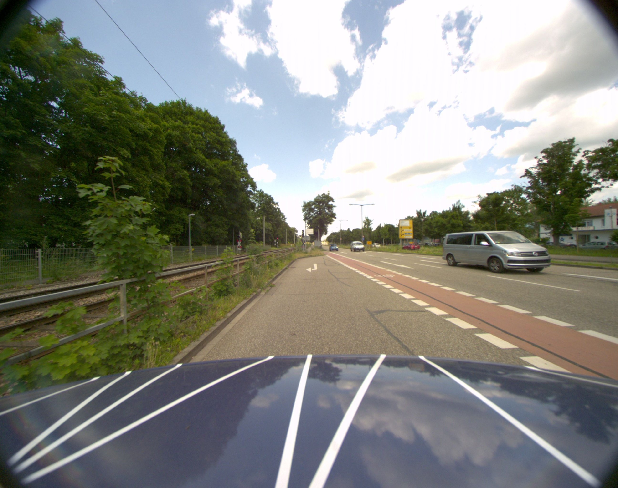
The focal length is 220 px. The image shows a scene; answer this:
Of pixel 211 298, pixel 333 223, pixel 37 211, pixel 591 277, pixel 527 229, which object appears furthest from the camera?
pixel 527 229

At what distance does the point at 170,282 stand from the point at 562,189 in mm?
41512

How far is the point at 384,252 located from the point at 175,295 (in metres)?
30.0

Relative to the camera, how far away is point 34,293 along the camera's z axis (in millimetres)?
7707

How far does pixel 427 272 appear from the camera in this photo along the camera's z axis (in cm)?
1112

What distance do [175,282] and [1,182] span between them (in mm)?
22912

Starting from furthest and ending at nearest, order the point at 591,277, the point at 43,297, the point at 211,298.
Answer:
the point at 591,277 > the point at 43,297 > the point at 211,298

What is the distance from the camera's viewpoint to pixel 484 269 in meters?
11.7

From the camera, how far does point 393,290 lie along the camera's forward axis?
289 inches

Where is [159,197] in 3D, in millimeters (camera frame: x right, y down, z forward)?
(-12659, -4074, 18232)

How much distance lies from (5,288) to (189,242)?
2007cm

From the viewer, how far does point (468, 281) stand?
8508 millimetres

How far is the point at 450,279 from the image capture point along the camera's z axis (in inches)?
359

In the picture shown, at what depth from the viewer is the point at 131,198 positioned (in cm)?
1691

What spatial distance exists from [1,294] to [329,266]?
14.1 m

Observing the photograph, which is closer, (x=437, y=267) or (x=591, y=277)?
(x=591, y=277)

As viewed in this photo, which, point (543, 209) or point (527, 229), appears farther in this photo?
point (527, 229)

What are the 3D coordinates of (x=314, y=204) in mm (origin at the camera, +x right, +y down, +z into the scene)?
(880, -9218, 47588)

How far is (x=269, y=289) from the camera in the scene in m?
7.93

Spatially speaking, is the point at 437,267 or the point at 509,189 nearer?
the point at 437,267

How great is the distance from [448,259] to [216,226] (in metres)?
25.6

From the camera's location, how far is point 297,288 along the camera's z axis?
827 cm

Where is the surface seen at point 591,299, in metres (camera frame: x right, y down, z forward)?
(7.37, 1.39, 5.69)
